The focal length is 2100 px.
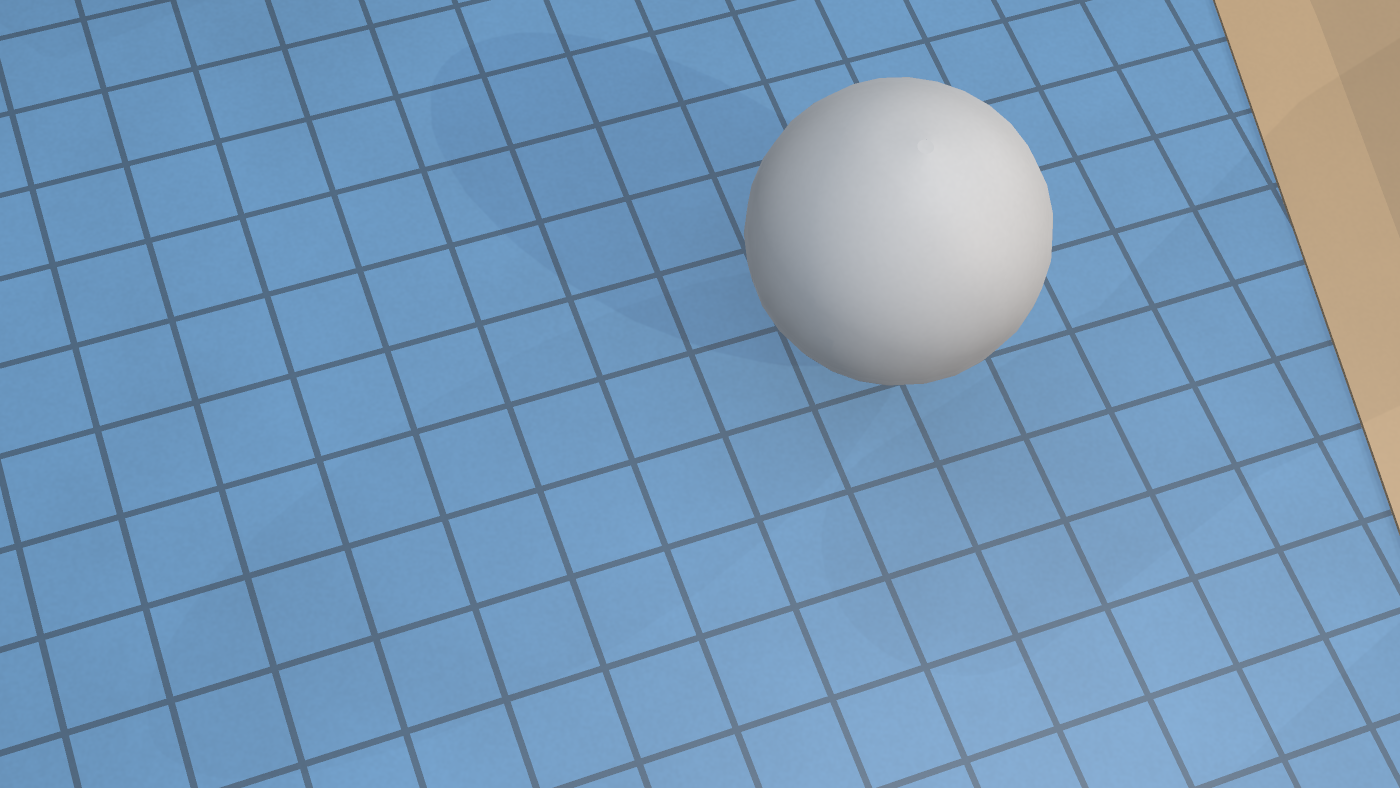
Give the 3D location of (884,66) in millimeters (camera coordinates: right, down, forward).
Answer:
(31, -54, 350)

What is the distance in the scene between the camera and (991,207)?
0.947ft

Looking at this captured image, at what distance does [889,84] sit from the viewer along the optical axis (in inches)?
11.77

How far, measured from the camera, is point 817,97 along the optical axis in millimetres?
346

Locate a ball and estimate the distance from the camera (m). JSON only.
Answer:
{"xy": [898, 231], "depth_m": 0.286}

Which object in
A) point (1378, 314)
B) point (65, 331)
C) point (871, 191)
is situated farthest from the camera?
point (1378, 314)

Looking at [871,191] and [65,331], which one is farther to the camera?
[65,331]

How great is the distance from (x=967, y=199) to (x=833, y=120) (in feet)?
0.074

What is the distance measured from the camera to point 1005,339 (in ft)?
0.996

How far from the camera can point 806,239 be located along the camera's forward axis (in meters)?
0.291

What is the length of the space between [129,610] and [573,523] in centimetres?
6.4

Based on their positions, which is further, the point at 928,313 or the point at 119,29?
the point at 119,29

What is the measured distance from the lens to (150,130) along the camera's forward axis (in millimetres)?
332

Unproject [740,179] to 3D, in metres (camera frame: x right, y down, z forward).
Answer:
(0.006, -0.034, 0.337)

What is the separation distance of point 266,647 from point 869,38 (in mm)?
142

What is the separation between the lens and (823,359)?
0.995ft

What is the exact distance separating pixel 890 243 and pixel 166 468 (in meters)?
0.110

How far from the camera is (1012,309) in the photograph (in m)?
0.297
